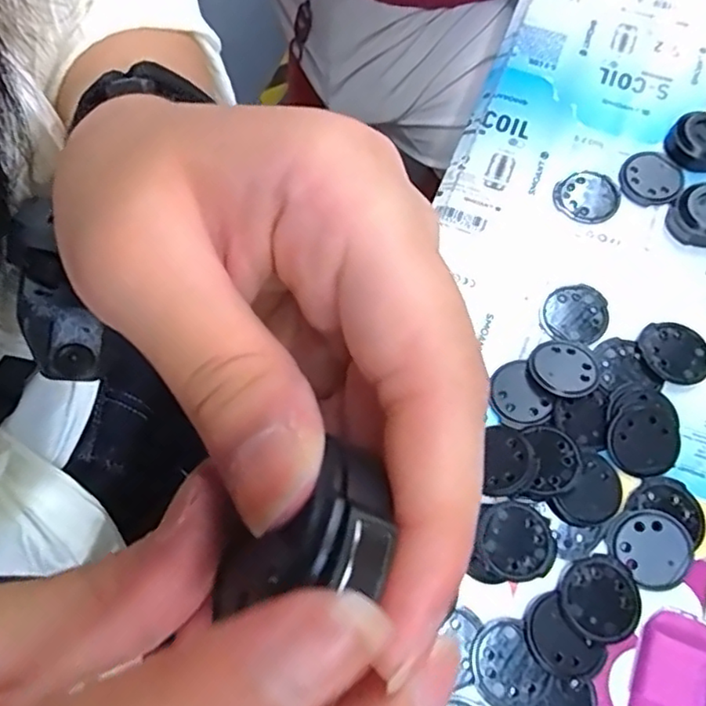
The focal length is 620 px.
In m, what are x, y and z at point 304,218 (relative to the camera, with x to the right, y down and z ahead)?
(-0.007, -0.019, 0.089)

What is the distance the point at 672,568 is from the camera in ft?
0.776

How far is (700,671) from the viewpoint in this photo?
22.7 cm

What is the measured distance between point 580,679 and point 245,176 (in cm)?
21.9

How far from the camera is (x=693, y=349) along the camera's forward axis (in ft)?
0.870

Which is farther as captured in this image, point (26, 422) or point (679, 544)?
point (26, 422)

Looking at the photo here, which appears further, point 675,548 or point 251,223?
point 675,548

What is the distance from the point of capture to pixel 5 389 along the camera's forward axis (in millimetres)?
265

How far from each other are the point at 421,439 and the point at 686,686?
216 mm

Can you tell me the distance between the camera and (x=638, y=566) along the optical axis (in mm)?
236

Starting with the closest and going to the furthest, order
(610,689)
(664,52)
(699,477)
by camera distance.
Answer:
(610,689)
(699,477)
(664,52)

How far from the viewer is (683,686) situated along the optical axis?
22.5cm

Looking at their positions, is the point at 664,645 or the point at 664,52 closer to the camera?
the point at 664,645

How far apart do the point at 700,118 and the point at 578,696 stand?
0.267m

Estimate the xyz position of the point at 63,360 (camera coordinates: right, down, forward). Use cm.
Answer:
(-8.9, 0.2, 19.0)

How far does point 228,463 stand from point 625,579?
0.678 feet

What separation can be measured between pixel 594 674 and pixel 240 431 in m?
0.204

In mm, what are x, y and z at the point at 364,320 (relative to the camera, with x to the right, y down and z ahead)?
(2, -5, 85)

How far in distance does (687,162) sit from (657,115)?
43 millimetres

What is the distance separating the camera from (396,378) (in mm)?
81

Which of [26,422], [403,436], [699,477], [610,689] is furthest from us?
[26,422]

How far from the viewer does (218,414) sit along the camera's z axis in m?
0.086

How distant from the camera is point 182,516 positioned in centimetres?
9.2
